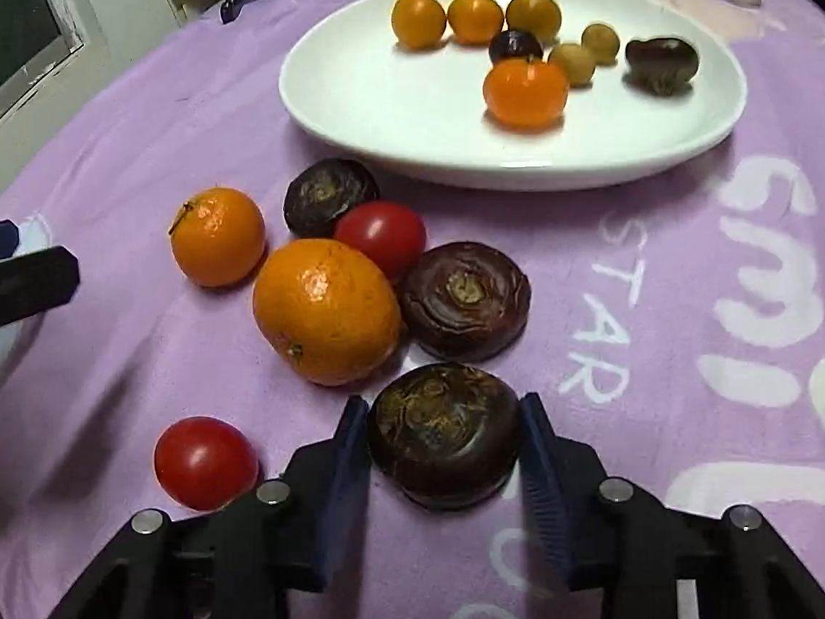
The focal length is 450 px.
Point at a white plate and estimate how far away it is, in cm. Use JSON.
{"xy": [407, 111], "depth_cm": 21.8}
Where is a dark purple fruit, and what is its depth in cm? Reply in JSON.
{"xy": [443, 428], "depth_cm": 10.5}
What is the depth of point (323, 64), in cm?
23.5
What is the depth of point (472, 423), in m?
0.106
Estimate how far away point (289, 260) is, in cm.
11.8
